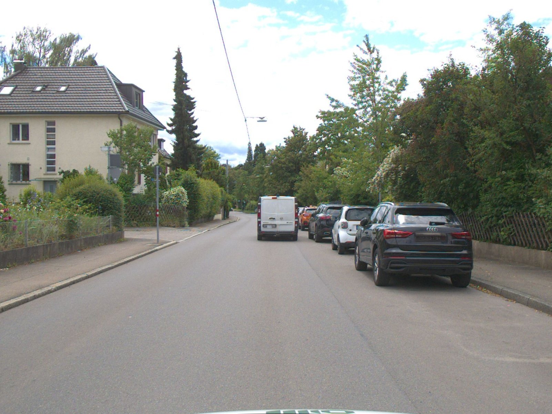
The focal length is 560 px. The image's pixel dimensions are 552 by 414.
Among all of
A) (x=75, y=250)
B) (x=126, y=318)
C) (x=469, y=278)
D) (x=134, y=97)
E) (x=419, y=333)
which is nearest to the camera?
(x=419, y=333)

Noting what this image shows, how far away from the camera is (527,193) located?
1354cm

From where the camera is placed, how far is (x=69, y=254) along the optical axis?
16031 millimetres

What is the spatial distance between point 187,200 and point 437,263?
98.9 feet

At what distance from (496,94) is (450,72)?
370 cm

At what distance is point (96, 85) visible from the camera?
4114cm

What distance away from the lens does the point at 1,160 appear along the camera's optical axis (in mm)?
38811

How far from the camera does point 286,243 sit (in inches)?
868

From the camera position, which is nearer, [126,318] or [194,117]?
[126,318]

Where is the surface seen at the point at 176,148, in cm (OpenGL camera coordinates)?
(-1010, 567, -5632)

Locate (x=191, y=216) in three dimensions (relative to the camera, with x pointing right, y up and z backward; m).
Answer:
(-6.34, -0.68, -42.17)

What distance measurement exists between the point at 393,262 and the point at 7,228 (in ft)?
30.0

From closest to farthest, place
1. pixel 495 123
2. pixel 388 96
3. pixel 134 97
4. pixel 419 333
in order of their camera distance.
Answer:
pixel 419 333 → pixel 495 123 → pixel 388 96 → pixel 134 97

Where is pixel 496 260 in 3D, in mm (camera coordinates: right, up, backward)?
(5528, -1274, -13926)

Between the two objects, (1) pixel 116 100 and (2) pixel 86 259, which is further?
(1) pixel 116 100

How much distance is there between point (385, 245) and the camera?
34.3 feet

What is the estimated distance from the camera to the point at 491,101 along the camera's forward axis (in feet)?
43.3

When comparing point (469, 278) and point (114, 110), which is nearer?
point (469, 278)

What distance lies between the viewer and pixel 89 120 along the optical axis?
127 ft

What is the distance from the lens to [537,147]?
563 inches

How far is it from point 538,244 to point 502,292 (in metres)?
3.66

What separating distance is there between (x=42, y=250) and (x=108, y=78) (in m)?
29.8

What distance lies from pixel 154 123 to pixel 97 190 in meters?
23.4
